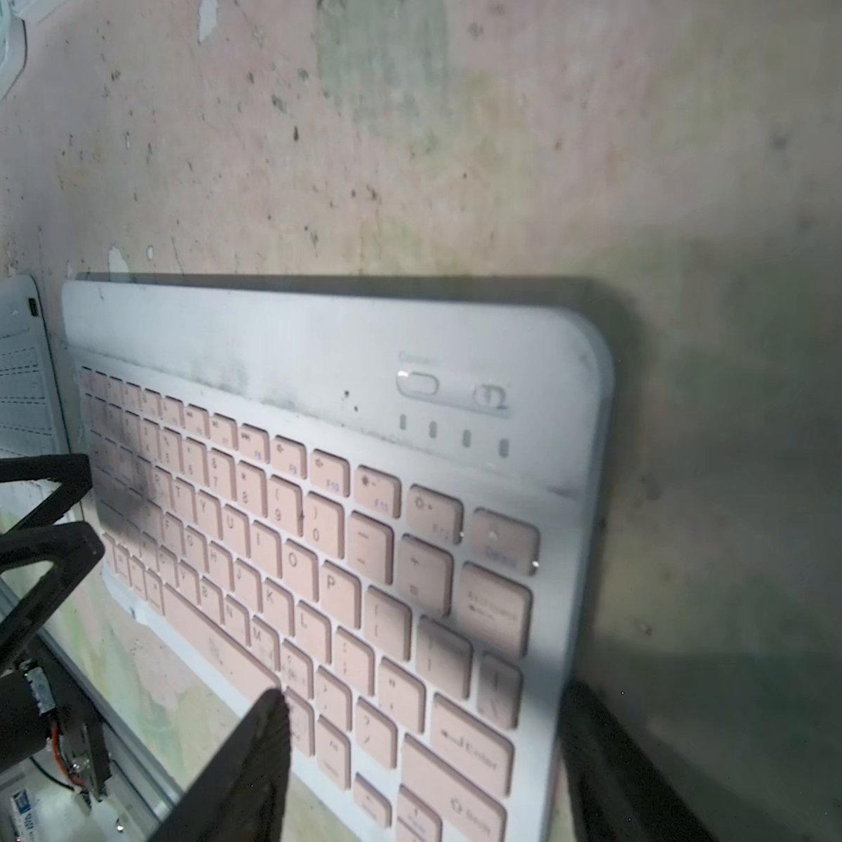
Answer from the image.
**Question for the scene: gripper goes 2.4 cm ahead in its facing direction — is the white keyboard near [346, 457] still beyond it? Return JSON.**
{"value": true}

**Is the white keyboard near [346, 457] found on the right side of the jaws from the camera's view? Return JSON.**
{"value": false}

